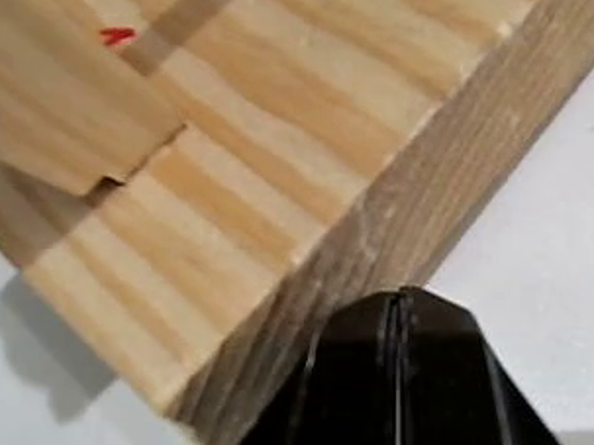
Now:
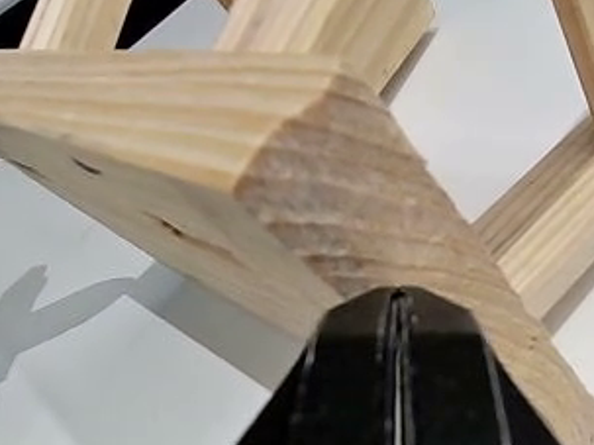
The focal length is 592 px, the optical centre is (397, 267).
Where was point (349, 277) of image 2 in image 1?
moved
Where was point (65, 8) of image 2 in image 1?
out of view
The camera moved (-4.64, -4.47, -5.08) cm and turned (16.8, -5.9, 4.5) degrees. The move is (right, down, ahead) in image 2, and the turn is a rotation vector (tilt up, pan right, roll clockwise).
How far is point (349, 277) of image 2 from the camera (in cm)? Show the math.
Match in image 1: it moved, so can't triangulate
Depth: about 10.5 cm
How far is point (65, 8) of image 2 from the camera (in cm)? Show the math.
Match in image 1: out of view, so can't triangulate
Depth: about 21.8 cm
